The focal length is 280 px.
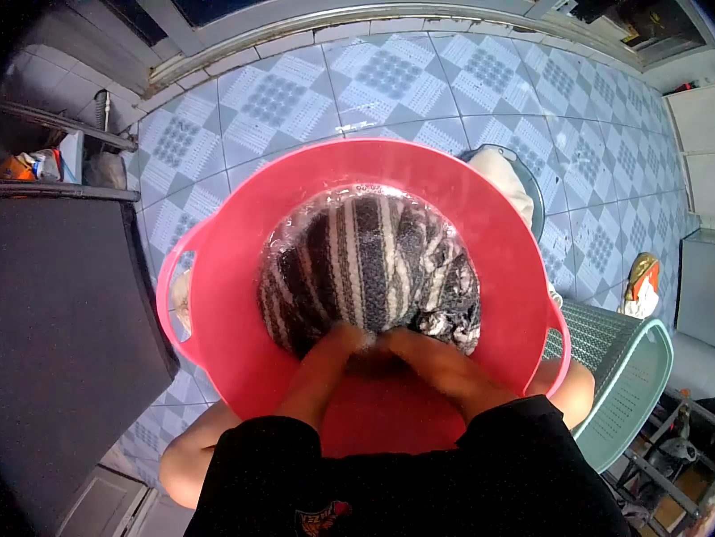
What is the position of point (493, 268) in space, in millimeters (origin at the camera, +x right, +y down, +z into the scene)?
(237, -1, 441)

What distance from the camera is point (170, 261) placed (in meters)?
0.233

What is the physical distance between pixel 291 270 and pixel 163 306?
0.230 metres

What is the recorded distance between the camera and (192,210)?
60.6 cm

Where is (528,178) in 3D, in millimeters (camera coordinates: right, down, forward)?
(389, -212, 523)

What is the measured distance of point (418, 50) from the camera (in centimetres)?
55.3

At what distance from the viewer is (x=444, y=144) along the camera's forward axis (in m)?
0.595

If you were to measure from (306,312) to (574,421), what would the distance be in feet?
1.492

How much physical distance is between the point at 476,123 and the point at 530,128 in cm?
18.0

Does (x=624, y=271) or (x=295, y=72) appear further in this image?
(x=624, y=271)

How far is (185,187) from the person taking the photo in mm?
600

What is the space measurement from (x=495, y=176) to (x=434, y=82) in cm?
33.8

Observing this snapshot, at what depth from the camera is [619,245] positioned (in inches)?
25.39

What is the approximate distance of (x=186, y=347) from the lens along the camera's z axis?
26.8 cm

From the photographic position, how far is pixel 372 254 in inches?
16.20

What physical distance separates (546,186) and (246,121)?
2.655ft

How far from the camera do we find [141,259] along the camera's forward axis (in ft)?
1.925

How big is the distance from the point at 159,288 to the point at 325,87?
594 mm

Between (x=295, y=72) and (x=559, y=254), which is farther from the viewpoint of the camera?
(x=559, y=254)

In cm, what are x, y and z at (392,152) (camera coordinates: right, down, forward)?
(7.2, -24.4, 54.1)
